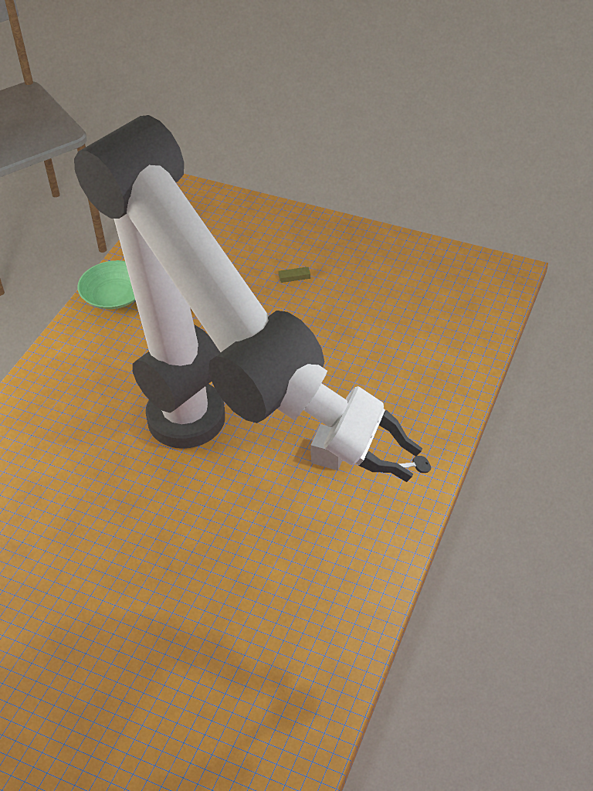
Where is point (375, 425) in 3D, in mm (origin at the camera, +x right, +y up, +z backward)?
(106, -40, -1372)

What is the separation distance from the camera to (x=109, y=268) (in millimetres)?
2065

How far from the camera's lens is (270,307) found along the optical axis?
2.010 metres

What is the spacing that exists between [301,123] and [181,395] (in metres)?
2.597

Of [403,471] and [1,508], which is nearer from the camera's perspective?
[403,471]

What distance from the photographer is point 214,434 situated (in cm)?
178.2

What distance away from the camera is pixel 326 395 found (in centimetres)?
135.4

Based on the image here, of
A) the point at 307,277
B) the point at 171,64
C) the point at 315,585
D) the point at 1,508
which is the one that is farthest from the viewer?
the point at 171,64

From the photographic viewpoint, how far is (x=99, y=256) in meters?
3.526

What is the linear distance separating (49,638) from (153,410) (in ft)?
1.440

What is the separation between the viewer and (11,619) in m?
1.561

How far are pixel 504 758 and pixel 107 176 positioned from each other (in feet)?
5.339

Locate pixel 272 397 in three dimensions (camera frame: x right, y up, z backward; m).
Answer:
(-0.030, -0.002, -1.315)

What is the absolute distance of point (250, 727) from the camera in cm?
143.8

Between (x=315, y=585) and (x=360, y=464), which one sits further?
(x=315, y=585)

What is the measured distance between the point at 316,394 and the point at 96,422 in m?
0.607

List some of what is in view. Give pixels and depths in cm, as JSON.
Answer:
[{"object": "bowl", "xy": [106, 286], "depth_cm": 205.7}]

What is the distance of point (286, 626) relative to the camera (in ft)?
5.063
